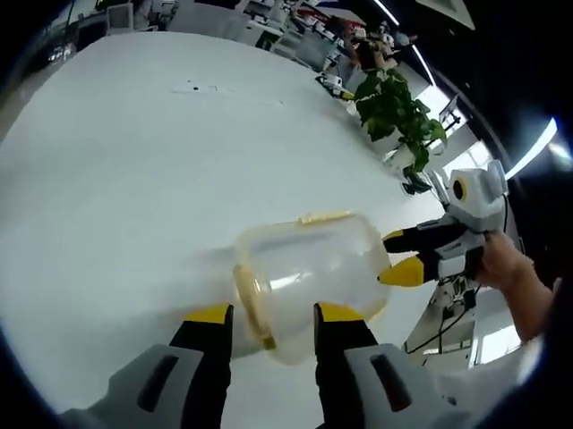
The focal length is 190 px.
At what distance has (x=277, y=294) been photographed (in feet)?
0.624

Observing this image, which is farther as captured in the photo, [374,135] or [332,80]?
[332,80]

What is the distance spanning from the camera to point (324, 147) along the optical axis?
1.262ft

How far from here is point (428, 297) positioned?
37.5 cm

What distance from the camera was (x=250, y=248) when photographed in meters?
0.200

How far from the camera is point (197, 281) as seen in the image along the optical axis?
0.158 m

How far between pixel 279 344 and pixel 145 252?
16.2 centimetres

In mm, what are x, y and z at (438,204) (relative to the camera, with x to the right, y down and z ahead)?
(1034, -82, 944)

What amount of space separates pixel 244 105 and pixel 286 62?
59.9 cm

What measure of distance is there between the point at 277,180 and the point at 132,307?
9.30 inches

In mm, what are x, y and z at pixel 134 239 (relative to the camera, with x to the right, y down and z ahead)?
(-141, 22, 139)

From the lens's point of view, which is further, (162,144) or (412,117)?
(412,117)

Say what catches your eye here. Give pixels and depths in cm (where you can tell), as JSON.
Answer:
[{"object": "clear plastic container", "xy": [309, 268]}, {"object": "yellow latch", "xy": [324, 216]}, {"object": "white table", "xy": [134, 179], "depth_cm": 16.0}, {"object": "potted green plant", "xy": [394, 112], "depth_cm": 43.6}]

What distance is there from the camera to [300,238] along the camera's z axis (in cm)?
24.0

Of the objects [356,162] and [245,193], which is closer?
[245,193]

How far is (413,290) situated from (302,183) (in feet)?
1.171

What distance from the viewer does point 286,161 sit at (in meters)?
0.295

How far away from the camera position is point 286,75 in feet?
1.731
